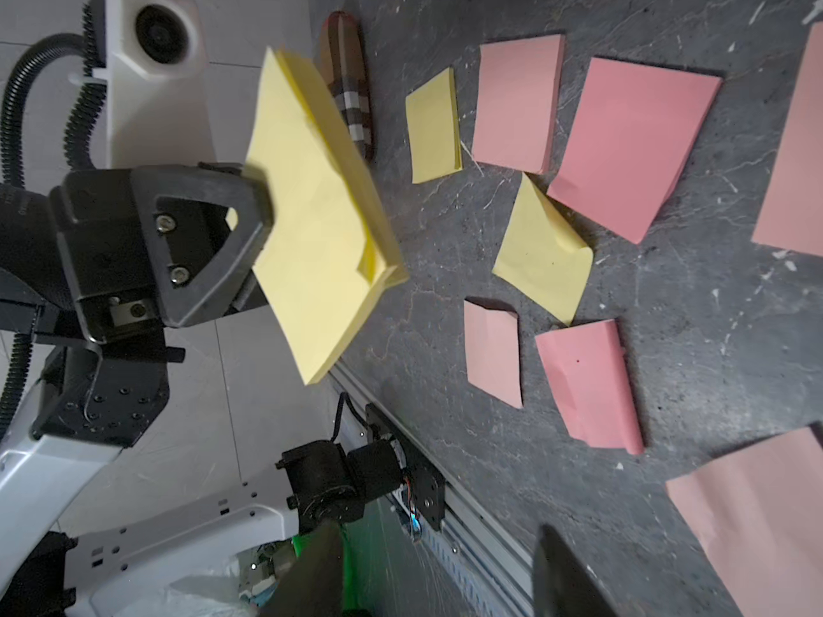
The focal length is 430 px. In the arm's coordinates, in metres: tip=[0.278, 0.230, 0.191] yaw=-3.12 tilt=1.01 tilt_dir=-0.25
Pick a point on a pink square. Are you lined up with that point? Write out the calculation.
Pink square: at (521, 65)
Spot straight below the gripper: (791, 366)
Offset right in the image ≈ -0.176 m
Offset up in the image ≈ 0.150 m
Image right, in the arm's axes = (cos(yaw), sin(yaw)) = (cos(-3.12), sin(-3.12)) = (-1.000, -0.022)
Image up, in the arm's axes = (-sin(yaw), cos(yaw)) = (0.022, -1.000)
Move = offset right × image right + offset up × image up = -0.176 × (-1.000, -0.022) + 0.150 × (0.022, -1.000) = (0.179, -0.146) m
Target = tip + move = (0.278, 0.230) + (0.179, -0.146) = (0.457, 0.084) m
Distance to move = √(0.179² + (-0.146)²) = 0.231 m
Lined up (within 0.02 m)? 0.231 ≥ 0.02, so no
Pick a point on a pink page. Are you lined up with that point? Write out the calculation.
Pink page: at (644, 107)
Spot straight below the gripper: (791, 366)
Offset right in the image ≈ -0.082 m
Offset up in the image ≈ 0.112 m
Image right, in the arm's axes = (cos(yaw), sin(yaw)) = (cos(-3.12), sin(-3.12)) = (-1.000, -0.022)
Image up, in the arm's axes = (-sin(yaw), cos(yaw)) = (0.022, -1.000)
Move = offset right × image right + offset up × image up = -0.082 × (-1.000, -0.022) + 0.112 × (0.022, -1.000) = (0.084, -0.110) m
Target = tip + move = (0.278, 0.230) + (0.084, -0.110) = (0.362, 0.120) m
Distance to move = √(0.084² + (-0.110)²) = 0.138 m
Lined up (within 0.02 m)? 0.138 ≥ 0.02, so no
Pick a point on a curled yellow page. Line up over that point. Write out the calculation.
Curled yellow page: at (330, 261)
Spot straight below the gripper: (791, 366)
Offset right in the image ≈ -0.074 m
Offset up in the image ≈ 0.049 m
Image right, in the arm's axes = (cos(yaw), sin(yaw)) = (cos(-3.12), sin(-3.12)) = (-1.000, -0.022)
Image up, in the arm's axes = (-sin(yaw), cos(yaw)) = (0.022, -1.000)
Move = offset right × image right + offset up × image up = -0.074 × (-1.000, -0.022) + 0.049 × (0.022, -1.000) = (0.075, -0.047) m
Target = tip + move = (0.278, 0.230) + (0.075, -0.047) = (0.353, 0.183) m
Distance to move = √(0.075² + (-0.047)²) = 0.089 m
Lined up before the move (within 0.02 m)? 0.089 ≥ 0.02, so no
